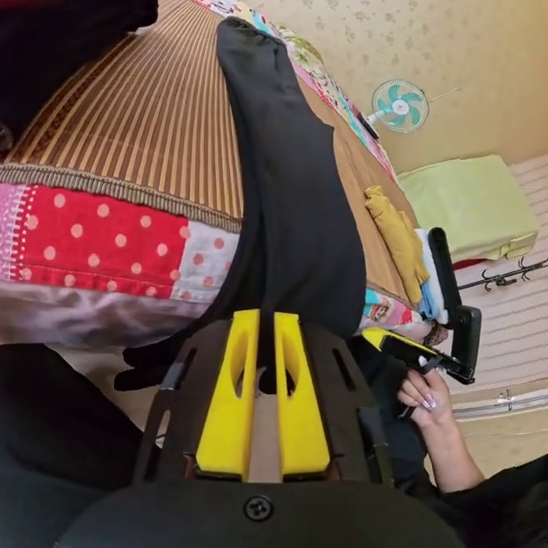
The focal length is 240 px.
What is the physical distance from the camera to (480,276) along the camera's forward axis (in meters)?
1.956

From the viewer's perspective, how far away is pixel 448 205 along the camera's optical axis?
6.477 feet

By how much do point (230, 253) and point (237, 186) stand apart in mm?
78

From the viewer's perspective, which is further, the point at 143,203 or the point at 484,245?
the point at 484,245

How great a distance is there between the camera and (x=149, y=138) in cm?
18.4

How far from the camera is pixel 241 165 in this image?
0.259 metres

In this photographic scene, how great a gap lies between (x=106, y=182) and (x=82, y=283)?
72 mm

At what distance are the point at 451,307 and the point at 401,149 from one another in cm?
187.1

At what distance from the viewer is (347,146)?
764mm

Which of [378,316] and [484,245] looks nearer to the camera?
[378,316]

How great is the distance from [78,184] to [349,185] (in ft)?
1.882

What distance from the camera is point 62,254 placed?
0.125 metres

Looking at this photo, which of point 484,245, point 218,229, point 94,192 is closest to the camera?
point 94,192

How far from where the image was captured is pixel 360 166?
0.796 meters

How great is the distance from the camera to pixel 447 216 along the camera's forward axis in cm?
197.6

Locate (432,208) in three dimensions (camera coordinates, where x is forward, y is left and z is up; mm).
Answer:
(2062, -1511, 684)

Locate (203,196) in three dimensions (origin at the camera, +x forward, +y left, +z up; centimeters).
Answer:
(20.1, 5.9, 6.7)

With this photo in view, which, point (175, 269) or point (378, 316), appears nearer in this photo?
point (175, 269)

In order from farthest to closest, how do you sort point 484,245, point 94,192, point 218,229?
point 484,245 → point 218,229 → point 94,192

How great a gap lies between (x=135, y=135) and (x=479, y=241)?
8.395ft

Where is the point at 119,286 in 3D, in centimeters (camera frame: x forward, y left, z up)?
(15.8, 11.2, -0.5)

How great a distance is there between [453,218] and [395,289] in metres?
2.063

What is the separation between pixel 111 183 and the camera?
146 millimetres
